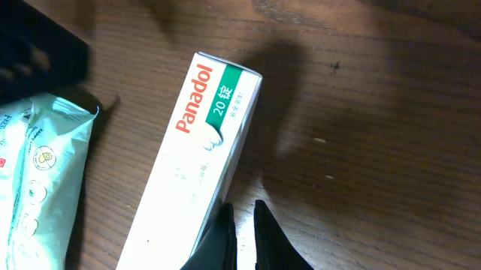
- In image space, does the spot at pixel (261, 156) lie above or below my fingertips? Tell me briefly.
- The spot at pixel (261, 156) appears above the fingertips in the photo.
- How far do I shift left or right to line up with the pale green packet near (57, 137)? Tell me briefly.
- For the pale green packet near (57, 137): 3.8 inches left.
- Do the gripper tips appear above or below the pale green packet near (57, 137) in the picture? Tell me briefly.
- In the picture, the gripper tips are below the pale green packet near (57, 137).
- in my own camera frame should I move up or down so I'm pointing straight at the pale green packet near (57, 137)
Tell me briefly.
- Up, as the camera sees it.
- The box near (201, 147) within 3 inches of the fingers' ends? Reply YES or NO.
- YES.
